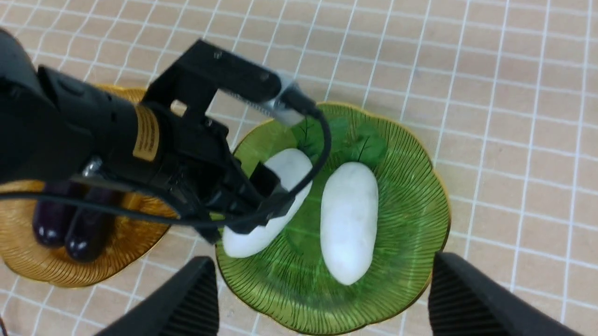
How far away from the viewer does the green plate at pixel (410, 186) sit? No need to be exact. Answer: 18 inches
which of pixel (146, 107) and pixel (31, 282) does the camera see from farther away Answer: pixel (31, 282)
Estimate depth: pixel (448, 291). No need to be exact. Answer: 4 inches
How far is pixel (31, 282) located from the green plate at pixel (410, 186)? No need to be exact. Answer: 18 inches
